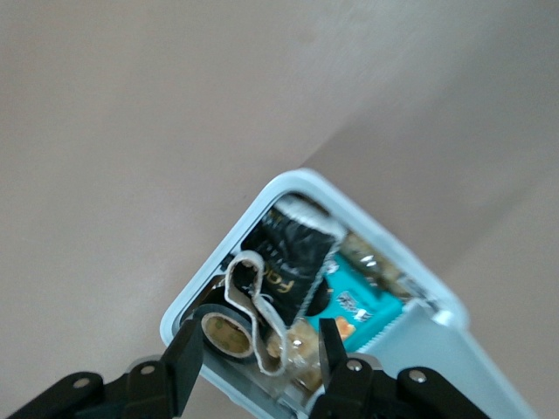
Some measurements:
nearer the camera, the teal wrapper at (356, 307) or pixel (172, 164) = teal wrapper at (356, 307)
the black packet at (293, 262) camera distance (mm) = 202
the tape roll at (224, 331) camera distance (mm) = 230
pixel (523, 298) z distance from camera (mm) = 309
measured depth of pixel (520, 176) (mm) = 290
pixel (216, 126) vs pixel (261, 360) closest = pixel (261, 360)
pixel (420, 15) distance from viewpoint (mm) = 277
camera range to pixel (385, 249) (mm) = 203
